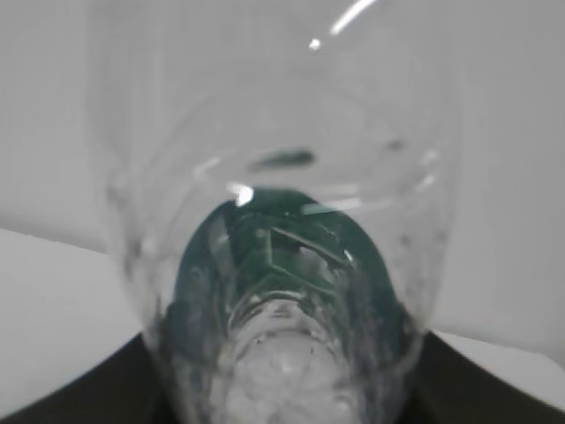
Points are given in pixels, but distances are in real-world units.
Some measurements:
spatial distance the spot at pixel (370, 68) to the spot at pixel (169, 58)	170 millimetres.
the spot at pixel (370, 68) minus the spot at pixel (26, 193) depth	-233 millimetres.
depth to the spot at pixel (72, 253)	572 millimetres.
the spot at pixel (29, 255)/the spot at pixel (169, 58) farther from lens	The spot at pixel (29, 255).
